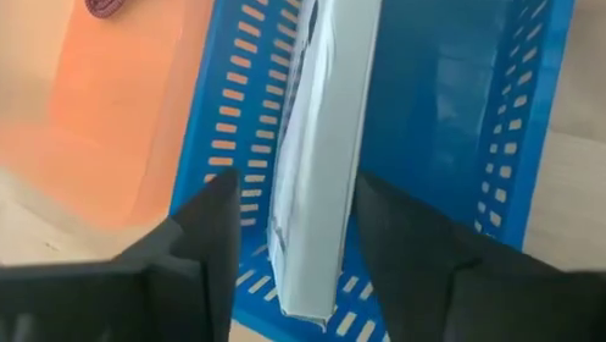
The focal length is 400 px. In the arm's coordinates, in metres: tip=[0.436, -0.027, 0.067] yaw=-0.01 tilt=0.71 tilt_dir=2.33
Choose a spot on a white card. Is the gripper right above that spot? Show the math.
White card: pixel (329, 97)
Where the gripper would land: (315, 189)
Error right in the picture ≈ 0.013 m
Error up in the picture ≈ 0.021 m
Picture right, in the arm's axes = (cos(yaw), sin(yaw)) = (cos(-0.01), sin(-0.01)) = (1.000, -0.010)
Picture up, in the arm's axes = (-sin(yaw), cos(yaw)) = (0.010, 1.000)
Move = error right · picture right + error up · picture up = 0.013 · (1.000, -0.010) + 0.021 · (0.010, 1.000) = (0.013, 0.021) m
New position = tip + move = (0.436, -0.027) + (0.013, 0.021) = (0.449, -0.006) m
Length of the move = √(0.013² + 0.021²) = 0.025 m
Lined up (within 0.02 m)? 0.025 ≥ 0.02, so no
